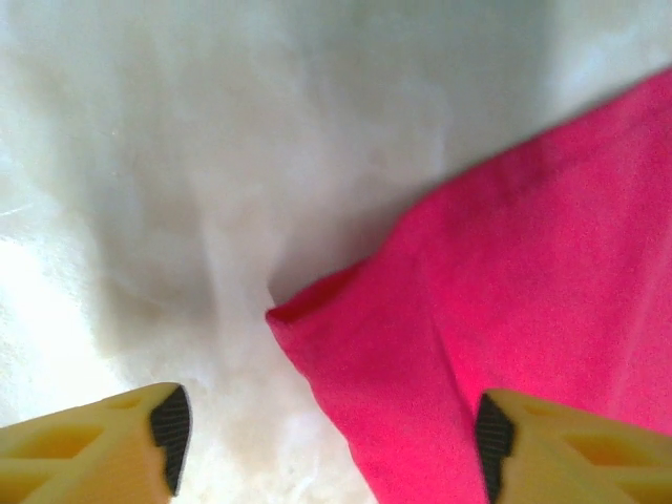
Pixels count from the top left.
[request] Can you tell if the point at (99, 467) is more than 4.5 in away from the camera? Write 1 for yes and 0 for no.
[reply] 0
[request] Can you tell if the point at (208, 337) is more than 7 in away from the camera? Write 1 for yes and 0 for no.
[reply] 0
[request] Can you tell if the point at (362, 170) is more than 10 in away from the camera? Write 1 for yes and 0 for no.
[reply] 0
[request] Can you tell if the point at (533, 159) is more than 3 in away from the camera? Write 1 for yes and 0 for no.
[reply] 1
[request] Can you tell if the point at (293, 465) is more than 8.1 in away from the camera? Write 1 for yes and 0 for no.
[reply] 0
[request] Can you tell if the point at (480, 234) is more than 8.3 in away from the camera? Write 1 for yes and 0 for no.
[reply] 0
